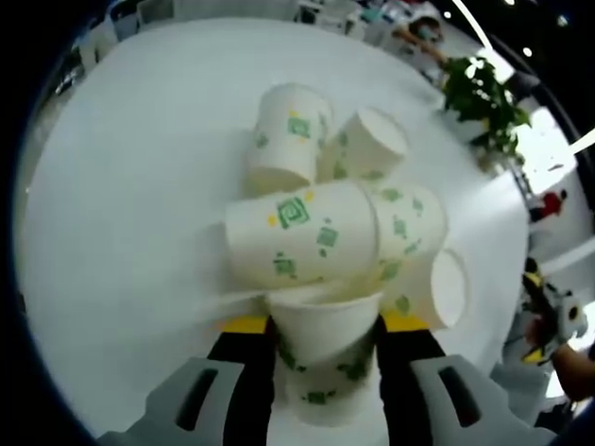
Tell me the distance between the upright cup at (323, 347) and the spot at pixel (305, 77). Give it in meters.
Approx. 0.370 m.
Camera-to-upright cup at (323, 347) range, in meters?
Approx. 0.081 m.
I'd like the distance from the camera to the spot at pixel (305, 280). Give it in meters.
Approx. 0.111 m.
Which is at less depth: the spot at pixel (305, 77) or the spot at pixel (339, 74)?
The spot at pixel (305, 77).
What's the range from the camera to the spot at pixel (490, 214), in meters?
Approx. 0.347 m.
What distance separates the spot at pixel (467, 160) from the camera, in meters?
Approx. 0.409 m.
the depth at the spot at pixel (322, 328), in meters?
Approx. 0.080 m.
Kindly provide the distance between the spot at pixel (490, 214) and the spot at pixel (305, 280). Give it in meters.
Approx. 0.556 m.
